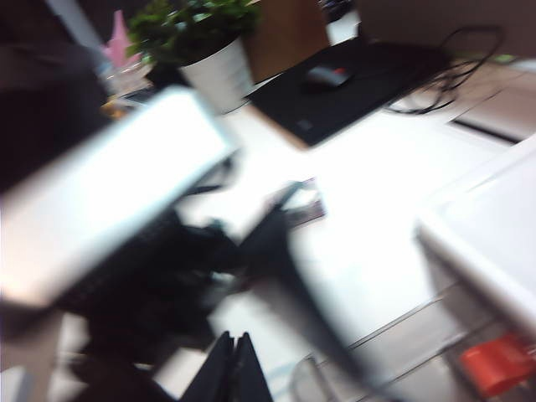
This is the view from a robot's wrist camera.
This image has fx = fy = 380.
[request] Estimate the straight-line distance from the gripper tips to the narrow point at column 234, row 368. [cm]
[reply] 0.7 cm
